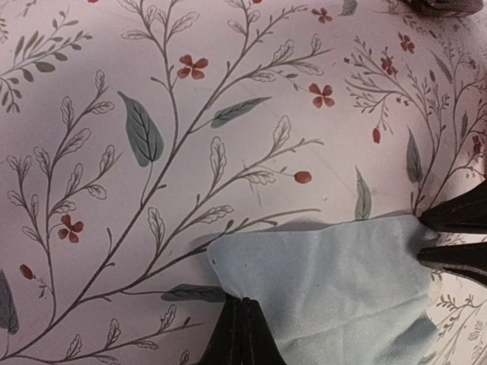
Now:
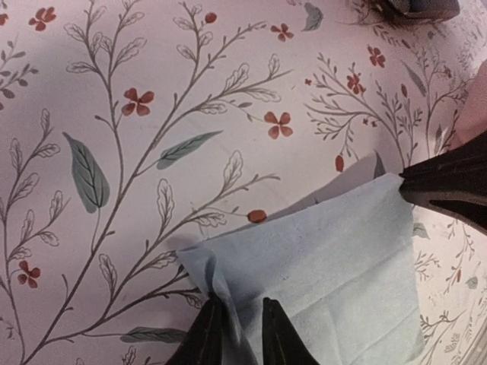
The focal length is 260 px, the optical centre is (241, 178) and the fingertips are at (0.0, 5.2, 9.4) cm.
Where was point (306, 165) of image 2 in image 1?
[347, 134]
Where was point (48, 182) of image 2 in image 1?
[100, 137]
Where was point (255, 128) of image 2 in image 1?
[301, 96]
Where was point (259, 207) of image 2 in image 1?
[305, 169]
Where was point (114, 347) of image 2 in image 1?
[153, 306]
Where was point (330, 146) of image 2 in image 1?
[368, 119]
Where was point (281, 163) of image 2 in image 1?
[325, 130]
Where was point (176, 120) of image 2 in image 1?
[229, 85]
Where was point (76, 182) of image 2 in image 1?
[130, 137]
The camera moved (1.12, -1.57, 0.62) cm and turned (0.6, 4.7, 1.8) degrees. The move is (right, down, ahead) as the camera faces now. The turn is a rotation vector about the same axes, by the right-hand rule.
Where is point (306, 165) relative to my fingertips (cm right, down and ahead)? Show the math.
Same point in image 1: (347, 134)
Lens distortion: too large to triangulate
Depth by eye ≈ 11.6 cm
Right of the camera = (x - centre x) * depth / focal length = (306 - 241) * 11.6 / 260 = 2.9 cm
Down from the camera = (y - centre y) * depth / focal length = (165 - 178) * 11.6 / 260 = -0.6 cm
Offset = (right, down, depth) - fingertips = (2.9, -0.6, 11.6) - (0.0, 5.2, 9.4) = (2.9, -5.8, 2.2) cm
Between the fingers? no
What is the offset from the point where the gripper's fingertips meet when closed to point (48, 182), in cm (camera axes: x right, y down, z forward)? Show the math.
Same point in image 1: (100, 137)
Lens distortion: too large to triangulate
Depth by eye ≈ 8.5 cm
Right of the camera ≈ -7.8 cm
Down from the camera ≈ 0.2 cm
Offset = (right, down, depth) - fingertips = (-7.8, 0.2, 8.5) - (0.0, 5.2, 9.4) = (-7.8, -5.0, -0.9) cm
Between the fingers? no
